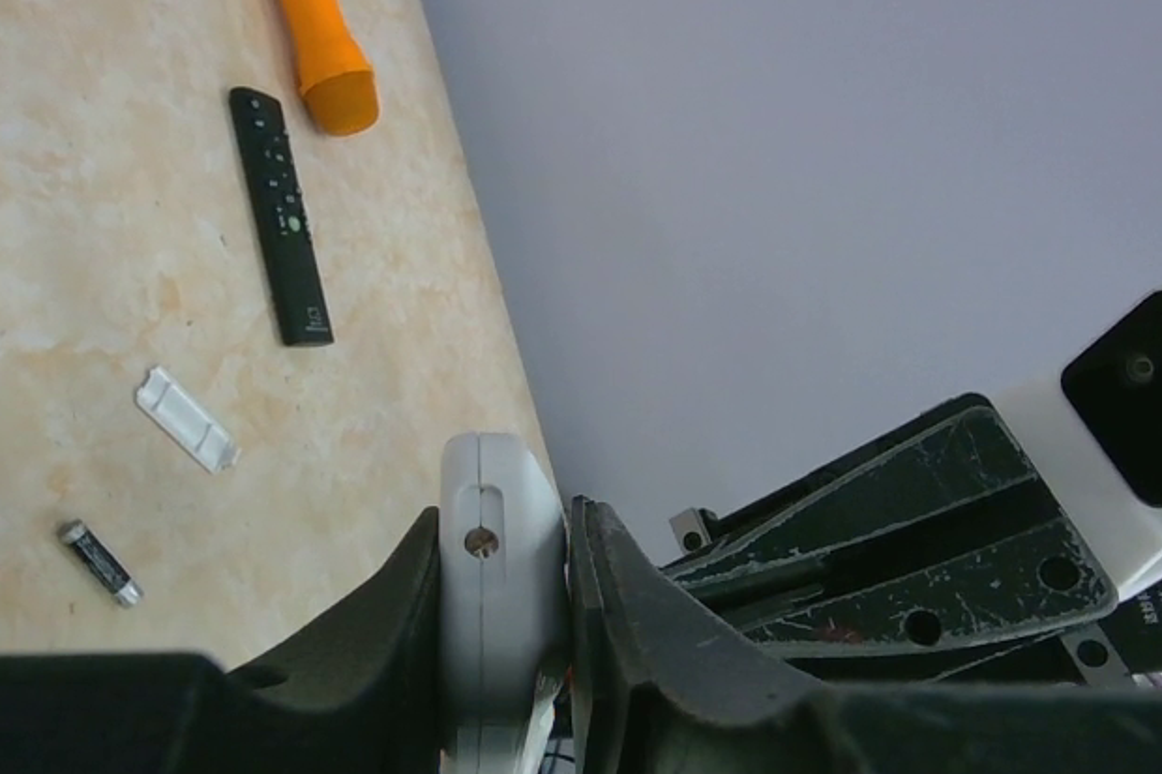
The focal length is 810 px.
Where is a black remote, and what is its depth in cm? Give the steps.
Location: (257, 107)
Endpoints: (252, 90), (308, 344)
Apparent size = √((308 - 252)² + (344 - 90)²) = 260 px
Real size ≈ 14.9 cm
Distance from the camera = focal length · real size / apparent size = 810 · 14.9 / 260 = 46.4 cm
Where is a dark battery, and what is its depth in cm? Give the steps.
Location: (74, 533)
Endpoints: (64, 523), (137, 601)
Apparent size = √((137 - 64)² + (601 - 523)²) = 107 px
Real size ≈ 4.4 cm
Distance from the camera = focal length · real size / apparent size = 810 · 4.4 / 107 = 33.3 cm
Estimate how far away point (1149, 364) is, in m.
0.183
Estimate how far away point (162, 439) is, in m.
0.372
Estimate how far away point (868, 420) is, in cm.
74.7
